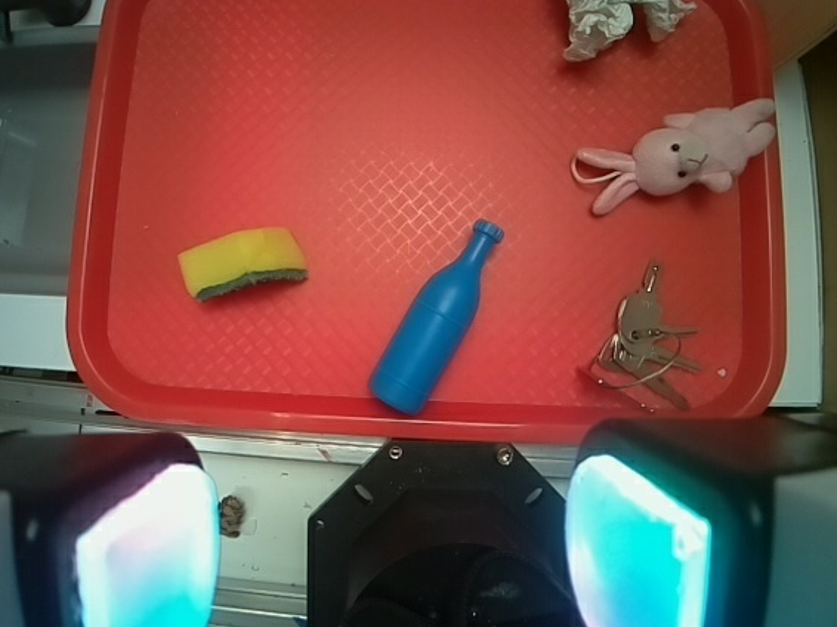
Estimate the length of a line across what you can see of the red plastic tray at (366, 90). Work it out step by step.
True size ≈ 41.1 cm
Opposite edges: (84, 171), (780, 196)
Size in pixels = √((780 - 84)² + (196 - 171)²) = 696 px
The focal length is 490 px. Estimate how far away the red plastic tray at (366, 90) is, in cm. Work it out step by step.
Depth = focal length · true size / size in pixels = 490 · 41.1 / 696 = 28.9 cm
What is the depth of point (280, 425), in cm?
27.2
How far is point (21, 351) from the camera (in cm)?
30.4
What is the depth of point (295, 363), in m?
0.285
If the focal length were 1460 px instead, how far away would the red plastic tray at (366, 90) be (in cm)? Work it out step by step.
Depth = focal length · true size / size in pixels = 1460 · 41.1 / 696 = 86.2 cm
